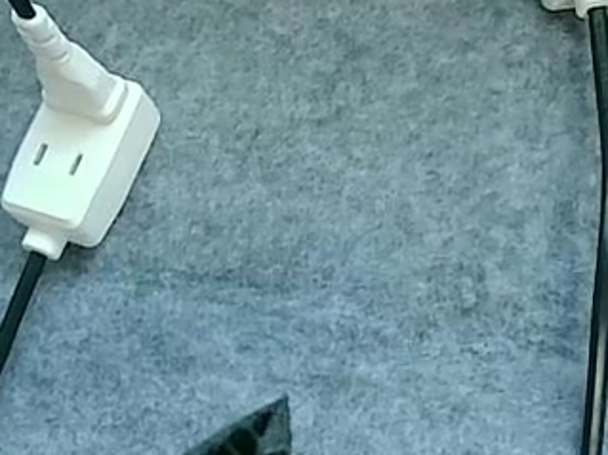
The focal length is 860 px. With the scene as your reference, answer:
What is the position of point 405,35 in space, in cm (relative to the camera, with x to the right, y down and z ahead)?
(3.1, -5.9, 27.2)

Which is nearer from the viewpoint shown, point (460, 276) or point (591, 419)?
point (591, 419)

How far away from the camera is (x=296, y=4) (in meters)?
0.284

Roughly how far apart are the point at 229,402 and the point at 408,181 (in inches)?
3.21

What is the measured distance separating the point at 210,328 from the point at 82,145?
2.50 inches

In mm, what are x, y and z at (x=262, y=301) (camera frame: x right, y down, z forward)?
(-12, 21, 244)

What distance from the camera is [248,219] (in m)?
0.255

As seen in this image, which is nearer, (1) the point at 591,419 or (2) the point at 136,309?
(1) the point at 591,419

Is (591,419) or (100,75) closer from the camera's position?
(591,419)

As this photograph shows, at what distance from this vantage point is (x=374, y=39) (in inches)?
10.77

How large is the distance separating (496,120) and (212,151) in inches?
3.36

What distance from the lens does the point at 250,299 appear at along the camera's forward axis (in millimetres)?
244

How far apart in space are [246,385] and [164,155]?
0.078 m

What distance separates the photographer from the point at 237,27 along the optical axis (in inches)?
11.16

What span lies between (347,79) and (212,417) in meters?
0.111

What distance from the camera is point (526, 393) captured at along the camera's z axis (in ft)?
0.724

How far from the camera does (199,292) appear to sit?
0.814 ft

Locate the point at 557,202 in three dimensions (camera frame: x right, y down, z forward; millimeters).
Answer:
(71, -7, 241)

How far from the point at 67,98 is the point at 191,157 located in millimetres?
39

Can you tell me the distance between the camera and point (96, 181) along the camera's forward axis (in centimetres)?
24.7

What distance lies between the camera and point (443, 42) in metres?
0.269
